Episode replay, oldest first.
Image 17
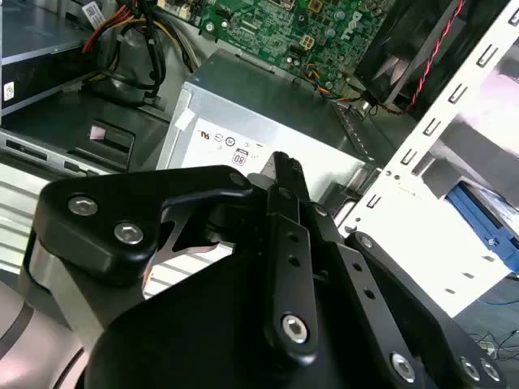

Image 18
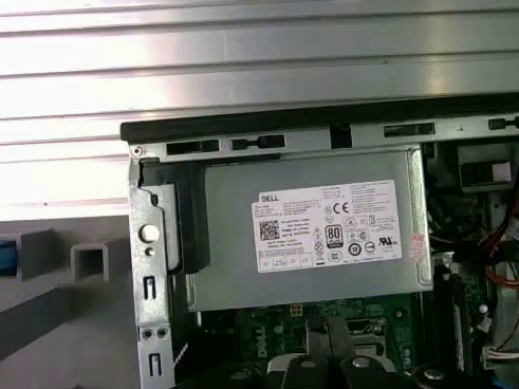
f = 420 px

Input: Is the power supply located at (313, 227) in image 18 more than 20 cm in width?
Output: No.
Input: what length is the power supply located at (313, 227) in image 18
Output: Approx. 11.6 cm.
